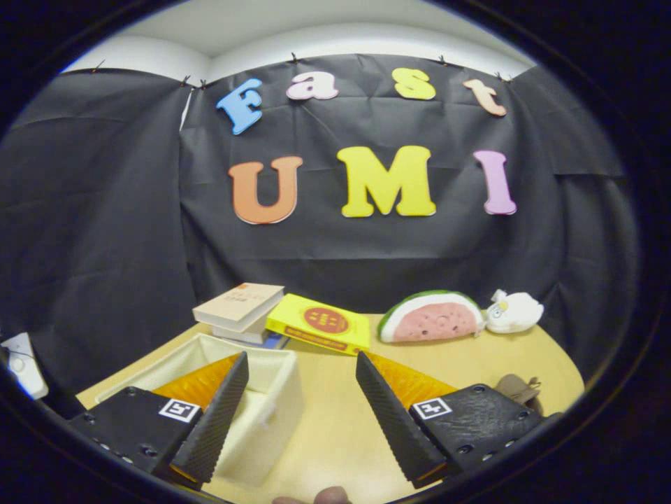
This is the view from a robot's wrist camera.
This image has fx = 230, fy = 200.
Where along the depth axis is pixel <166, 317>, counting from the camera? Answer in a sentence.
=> It's about 793 mm away.
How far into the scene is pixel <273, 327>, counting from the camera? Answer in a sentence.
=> I'd estimate 501 mm.
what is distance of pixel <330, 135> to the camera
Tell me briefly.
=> Maybe 809 mm.
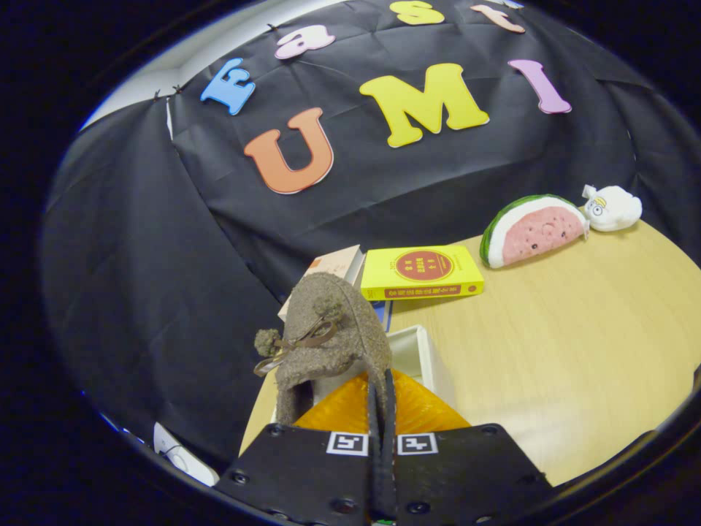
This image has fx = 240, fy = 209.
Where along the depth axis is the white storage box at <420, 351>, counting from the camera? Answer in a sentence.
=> It's about 232 mm away.
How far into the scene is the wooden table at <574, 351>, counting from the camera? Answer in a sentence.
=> I'd estimate 215 mm.
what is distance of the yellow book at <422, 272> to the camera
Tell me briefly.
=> Maybe 493 mm.
